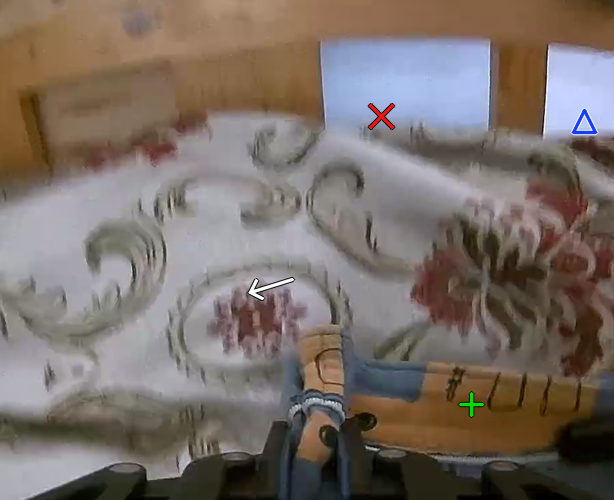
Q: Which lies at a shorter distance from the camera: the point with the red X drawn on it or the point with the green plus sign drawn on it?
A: The nearer one is the point with the green plus sign drawn on it.
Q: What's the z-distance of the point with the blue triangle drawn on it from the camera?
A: 38.5cm, roughly.
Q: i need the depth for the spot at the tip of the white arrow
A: Looks like 23.9cm.
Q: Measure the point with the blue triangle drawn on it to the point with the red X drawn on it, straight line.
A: Approximately 17.9cm.
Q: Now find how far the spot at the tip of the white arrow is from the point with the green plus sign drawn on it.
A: My estimate is 11.8cm.
